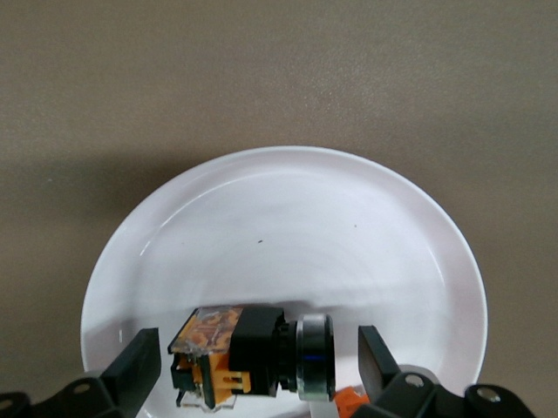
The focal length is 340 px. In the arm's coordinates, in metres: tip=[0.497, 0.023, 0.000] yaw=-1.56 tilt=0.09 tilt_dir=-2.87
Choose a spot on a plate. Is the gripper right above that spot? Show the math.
Plate: at (305, 230)
Going straight down, the gripper lands at: (258, 333)
Offset right in the image ≈ 0.023 m
Offset up in the image ≈ 0.051 m
Image right, in the arm's axes = (cos(yaw), sin(yaw)) = (cos(-1.56), sin(-1.56)) = (0.011, -1.000)
Image up, in the arm's axes = (-sin(yaw), cos(yaw)) = (1.000, 0.011)
Move = offset right × image right + offset up × image up = 0.023 × (0.011, -1.000) + 0.051 × (1.000, 0.011) = (0.051, -0.022) m
New position = tip + move = (0.497, 0.023) + (0.051, -0.022) = (0.548, 0.001) m
Distance to move = √(0.051² + (-0.022)²) = 0.056 m
Lined up (within 0.02 m)? 0.056 ≥ 0.02, so no
